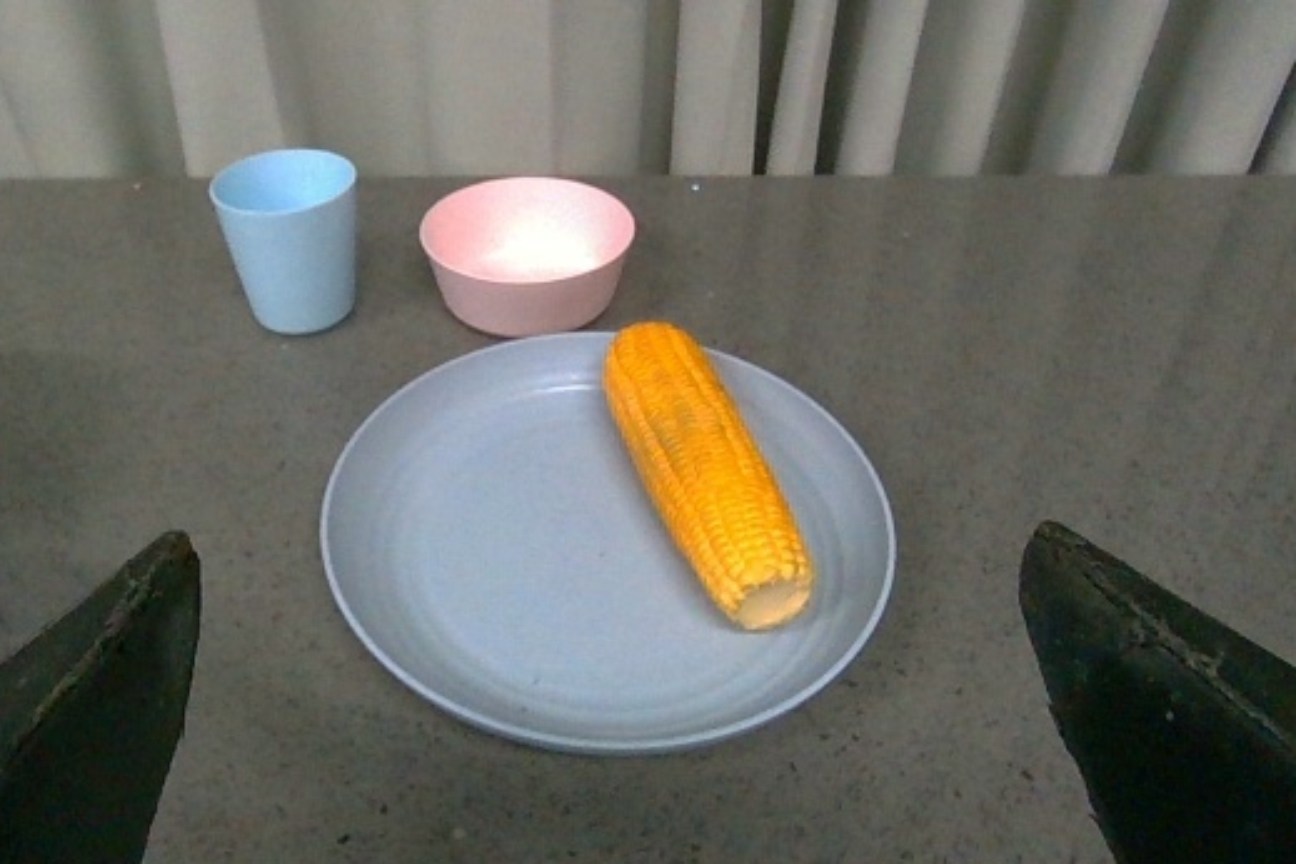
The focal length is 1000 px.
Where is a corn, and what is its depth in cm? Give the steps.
Position in the image: (705, 470)
Edge pixels: (655, 501), (756, 447)
Span in the image = √((756 − 655)² + (501 − 447)²) = 115 px
Actual span ≈ 4.5 cm
Depth = focal length × actual span ÷ span in the image = 1000 × 4.5 ÷ 115 = 39.1 cm
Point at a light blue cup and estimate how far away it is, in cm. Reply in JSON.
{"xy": [293, 230], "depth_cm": 50.6}
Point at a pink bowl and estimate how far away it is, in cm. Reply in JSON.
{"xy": [528, 250], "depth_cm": 60.8}
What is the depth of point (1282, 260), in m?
0.62
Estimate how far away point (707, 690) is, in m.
0.35
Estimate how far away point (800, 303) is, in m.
0.58
